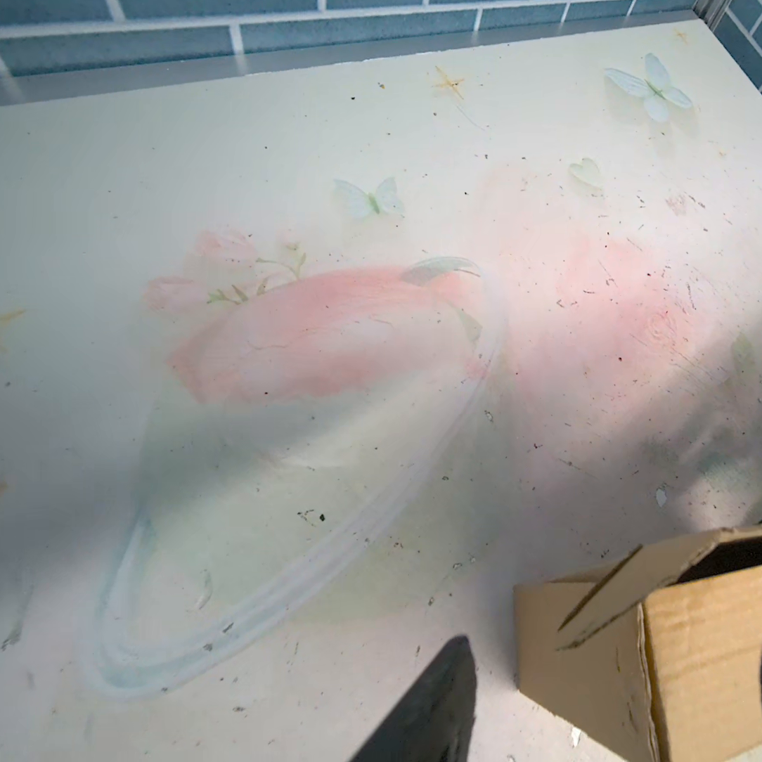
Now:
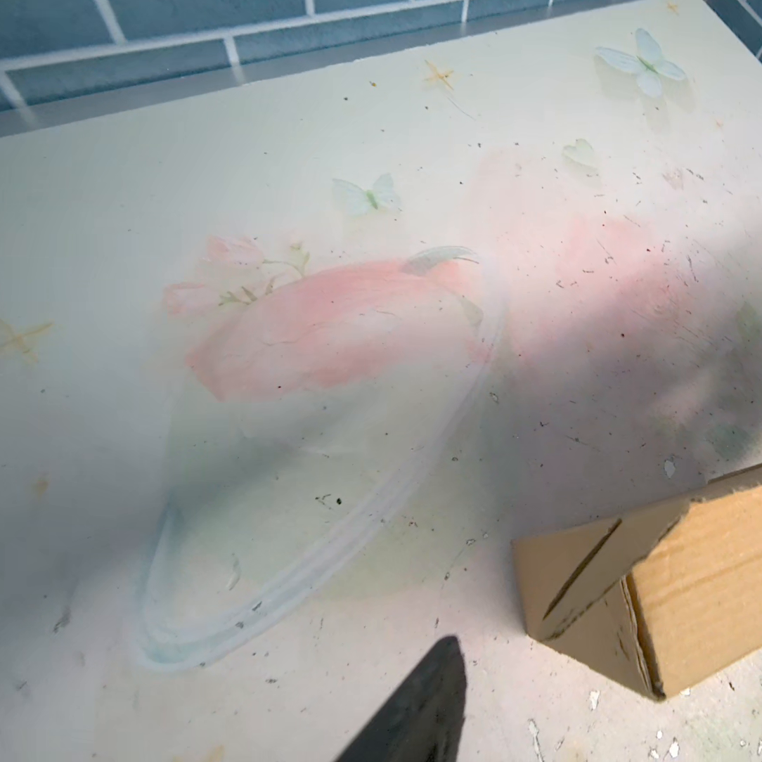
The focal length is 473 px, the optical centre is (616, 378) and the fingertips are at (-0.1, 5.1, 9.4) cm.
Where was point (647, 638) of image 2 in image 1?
[660, 711]
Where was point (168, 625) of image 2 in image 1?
[129, 645]
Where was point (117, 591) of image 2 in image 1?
[76, 606]
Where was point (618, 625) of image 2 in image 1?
[629, 693]
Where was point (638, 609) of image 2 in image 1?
[653, 677]
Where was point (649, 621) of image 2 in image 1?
[664, 693]
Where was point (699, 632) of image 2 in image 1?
[713, 713]
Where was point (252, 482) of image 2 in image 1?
[230, 493]
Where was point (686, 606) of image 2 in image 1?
[702, 684]
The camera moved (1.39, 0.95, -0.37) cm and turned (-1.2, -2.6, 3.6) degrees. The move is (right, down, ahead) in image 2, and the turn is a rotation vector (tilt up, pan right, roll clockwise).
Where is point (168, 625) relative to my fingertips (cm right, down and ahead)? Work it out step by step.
Same point in image 1: (129, 645)
Lens distortion: small, but non-square pixels can throw off triangulation
Depth ≈ 22.2 cm
Right of the camera ≈ -21.1 cm
Down from the camera ≈ 10.7 cm
Offset = (right, down, depth) − fingertips = (-21.1, 10.7, 22.2) − (-0.1, 5.1, 9.4) = (-21.0, 5.6, 12.8) cm
If I closed now, would that point be between the fingertips? no
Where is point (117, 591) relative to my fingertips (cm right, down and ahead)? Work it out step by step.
Same point in image 1: (76, 606)
Lens distortion: small, but non-square pixels can throw off triangulation
Depth ≈ 22.0 cm
Right of the camera ≈ -23.3 cm
Down from the camera ≈ 9.1 cm
Offset = (right, down, depth) − fingertips = (-23.3, 9.1, 22.0) − (-0.1, 5.1, 9.4) = (-23.2, 4.0, 12.6) cm
If I closed now, would that point be between the fingertips? no
